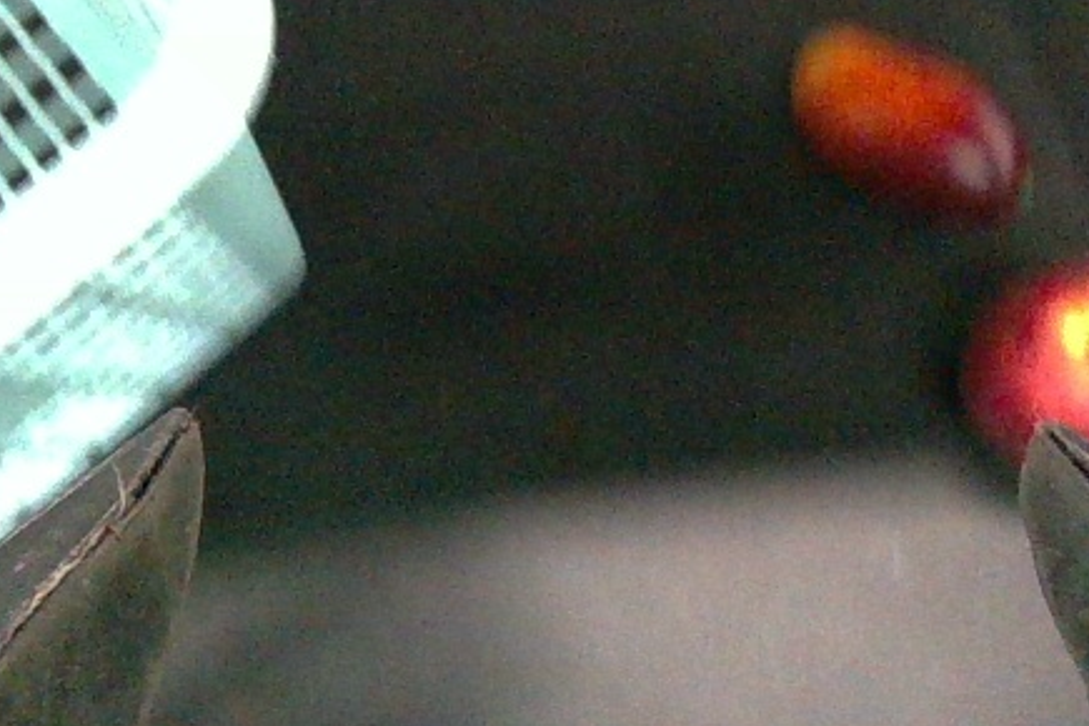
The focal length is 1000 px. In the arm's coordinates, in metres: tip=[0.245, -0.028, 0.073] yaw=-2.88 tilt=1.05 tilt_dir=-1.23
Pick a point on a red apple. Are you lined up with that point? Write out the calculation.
Red apple: pixel (1080, 351)
Where the gripper would land, going straight down: (658, 706)
Offset right in the image: about 0.163 m
Offset up in the image: about 0.116 m
Image right, in the arm's axes = (cos(yaw), sin(yaw)) = (cos(-2.88), sin(-2.88)) = (-0.966, -0.259)
Image up, in the arm's axes = (-sin(yaw), cos(yaw)) = (0.259, -0.966)
Move = offset right * image right + offset up * image up = 0.163 * (-0.966, -0.259) + 0.116 * (0.259, -0.966) = (-0.127, -0.154) m
Target = tip + move = (0.245, -0.028) + (-0.127, -0.154) = (0.118, -0.182) m
Distance to move = sqrt((-0.127)^2 + (-0.154)^2) = 0.200 m
Lined up (within 0.02 m)? 0.200 >= 0.02, so no
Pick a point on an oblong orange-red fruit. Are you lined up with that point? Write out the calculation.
Oblong orange-red fruit: pixel (904, 121)
Where the gripper would land, going straight down: (658, 706)
Offset right in the image: about 0.122 m
Offset up in the image: about 0.233 m
Image right, in the arm's axes = (cos(yaw), sin(yaw)) = (cos(-2.88), sin(-2.88)) = (-0.966, -0.259)
Image up, in the arm's axes = (-sin(yaw), cos(yaw)) = (0.259, -0.966)
Move = offset right * image right + offset up * image up = 0.122 * (-0.966, -0.259) + 0.233 * (0.259, -0.966) = (-0.058, -0.257) m
Target = tip + move = (0.245, -0.028) + (-0.058, -0.257) = (0.187, -0.285) m
Distance to move = sqrt((-0.058)^2 + (-0.257)^2) = 0.263 m
Lined up (within 0.02 m)? 0.263 >= 0.02, so no
